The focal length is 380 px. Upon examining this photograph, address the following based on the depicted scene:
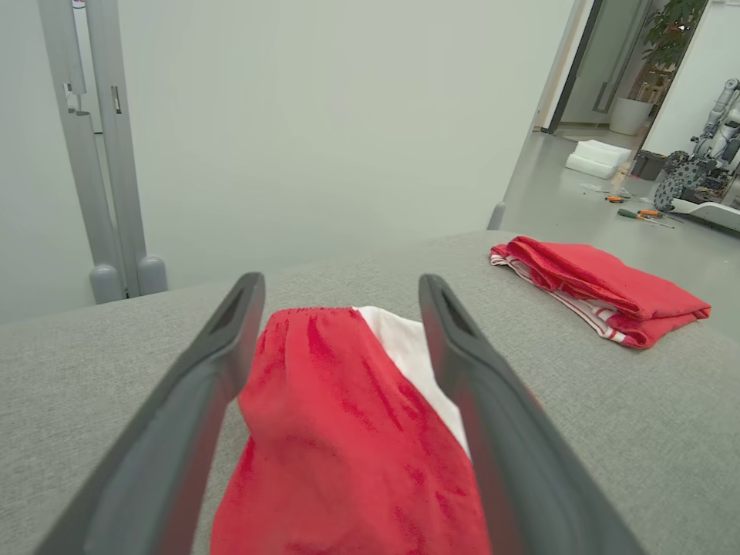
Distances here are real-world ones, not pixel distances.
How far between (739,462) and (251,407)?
0.35 m

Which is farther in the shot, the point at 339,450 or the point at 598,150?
the point at 598,150

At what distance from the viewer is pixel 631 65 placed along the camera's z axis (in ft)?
13.85

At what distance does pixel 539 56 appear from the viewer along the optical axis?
0.91 meters

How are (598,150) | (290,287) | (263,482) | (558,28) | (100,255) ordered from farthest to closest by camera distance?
(598,150), (558,28), (100,255), (290,287), (263,482)

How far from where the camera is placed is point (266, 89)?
0.56 metres

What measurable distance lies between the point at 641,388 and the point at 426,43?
0.65 meters

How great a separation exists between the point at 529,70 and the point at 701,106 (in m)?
3.35

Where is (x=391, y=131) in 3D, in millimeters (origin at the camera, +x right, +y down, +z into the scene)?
(43, -295, 757)

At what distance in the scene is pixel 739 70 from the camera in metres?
2.94

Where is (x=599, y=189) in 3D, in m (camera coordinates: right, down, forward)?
(1.544, -0.601, 2.668)

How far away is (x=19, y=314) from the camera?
0.50m

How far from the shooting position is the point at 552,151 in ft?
11.59

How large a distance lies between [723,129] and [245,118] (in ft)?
8.69

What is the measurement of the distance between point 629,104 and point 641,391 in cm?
518.5

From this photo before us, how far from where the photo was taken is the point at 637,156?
3.27 m

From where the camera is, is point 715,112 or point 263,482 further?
point 715,112

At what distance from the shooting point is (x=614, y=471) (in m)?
0.26

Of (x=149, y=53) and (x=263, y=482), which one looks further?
(x=149, y=53)

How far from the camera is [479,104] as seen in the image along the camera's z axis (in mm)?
868

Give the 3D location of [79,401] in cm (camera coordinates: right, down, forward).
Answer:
(-17.8, 7.7, 21.3)

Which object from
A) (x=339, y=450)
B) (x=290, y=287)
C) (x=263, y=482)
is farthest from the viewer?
(x=290, y=287)

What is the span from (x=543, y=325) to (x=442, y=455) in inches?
11.23
